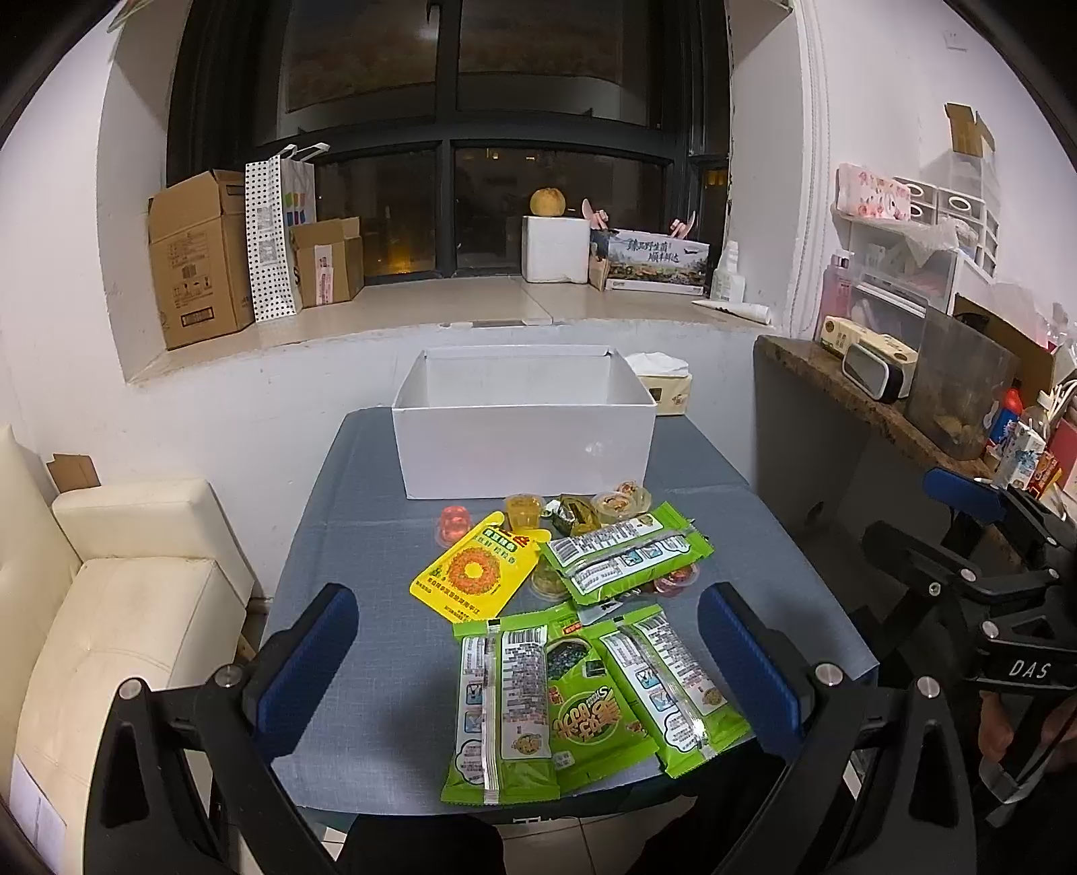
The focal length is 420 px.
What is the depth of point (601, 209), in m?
1.079
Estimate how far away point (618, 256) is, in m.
0.928
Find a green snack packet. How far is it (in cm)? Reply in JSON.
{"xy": [503, 760], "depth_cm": 22.0}
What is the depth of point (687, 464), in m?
0.554
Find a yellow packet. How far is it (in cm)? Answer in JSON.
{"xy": [476, 575], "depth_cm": 36.9}
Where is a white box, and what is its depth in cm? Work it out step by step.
Position in the image: (484, 421)
Endpoints: (394, 425), (655, 416)
Size in pixels = √((655 − 394)² + (425 − 416)²) = 261 px
Actual size ≈ 28.0 cm
Depth = focal length × actual size ÷ size in pixels = 420 × 28.0 ÷ 261 = 45.1 cm
